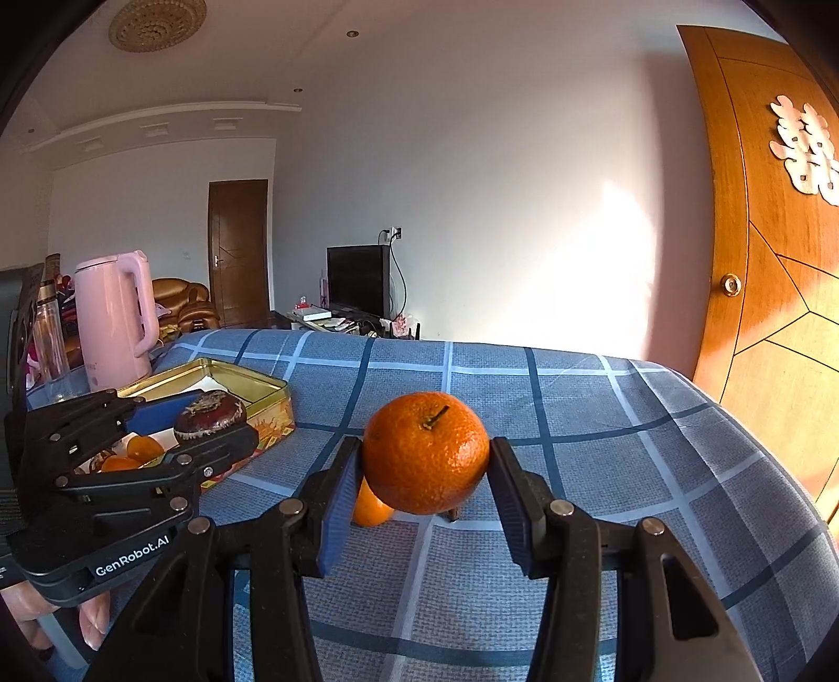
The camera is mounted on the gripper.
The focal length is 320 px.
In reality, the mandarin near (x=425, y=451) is 0.044 m wide.
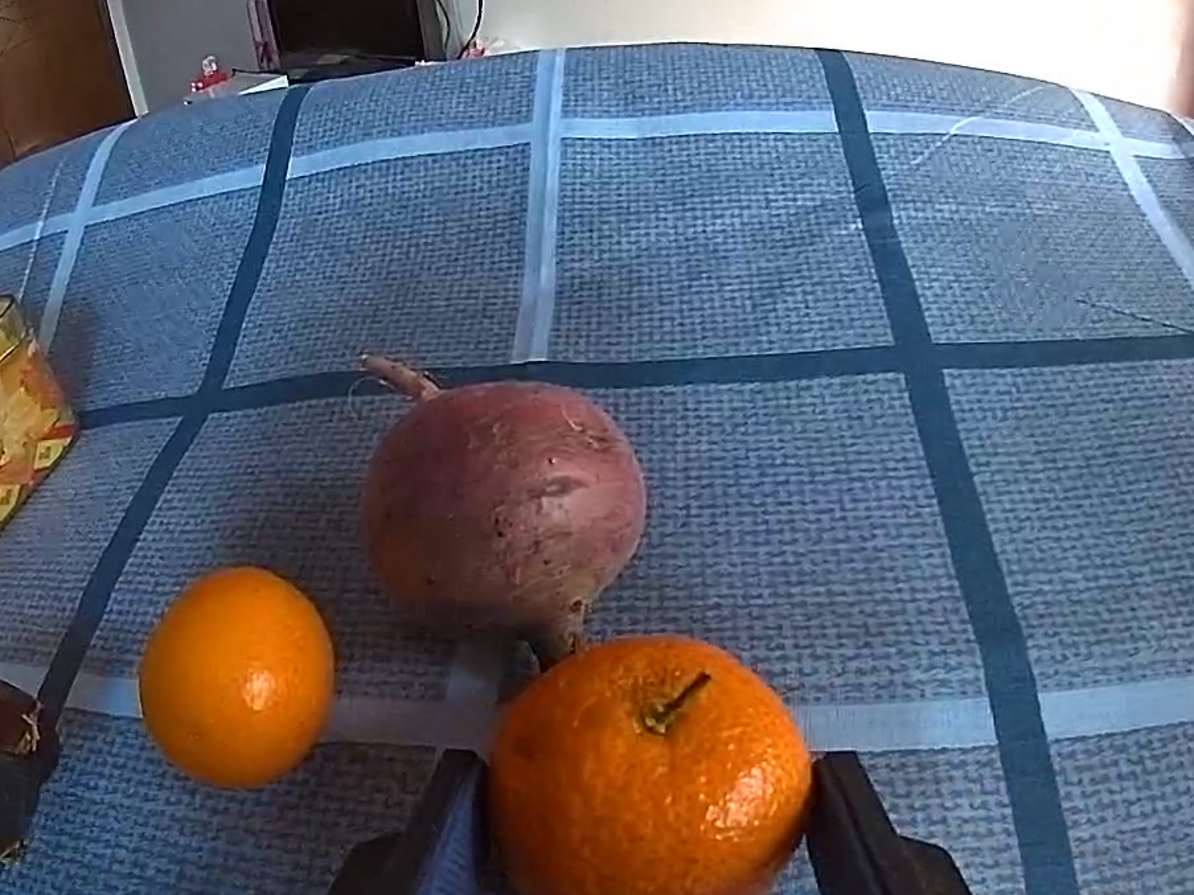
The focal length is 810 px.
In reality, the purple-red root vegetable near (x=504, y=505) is 0.053 m wide.
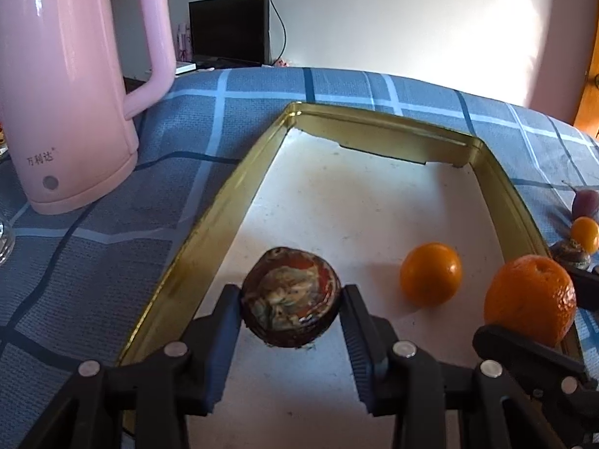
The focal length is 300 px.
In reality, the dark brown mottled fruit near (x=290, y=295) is 0.037 m wide.
